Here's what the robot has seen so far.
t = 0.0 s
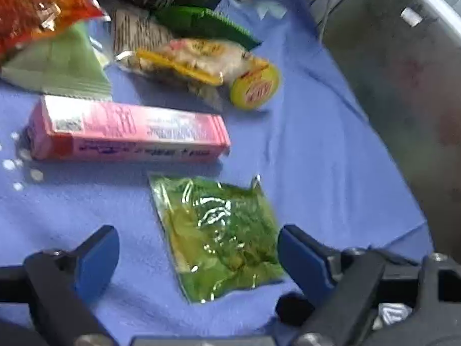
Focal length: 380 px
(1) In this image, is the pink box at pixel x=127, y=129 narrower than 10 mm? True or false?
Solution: False.
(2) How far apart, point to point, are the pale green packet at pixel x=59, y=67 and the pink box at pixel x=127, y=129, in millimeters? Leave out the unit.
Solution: 52
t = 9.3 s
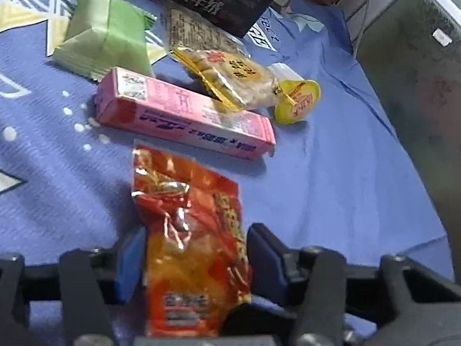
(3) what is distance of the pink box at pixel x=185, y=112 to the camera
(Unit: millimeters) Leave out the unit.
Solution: 202
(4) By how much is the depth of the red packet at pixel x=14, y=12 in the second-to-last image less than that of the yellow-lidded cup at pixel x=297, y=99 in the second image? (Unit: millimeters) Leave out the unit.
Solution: 131
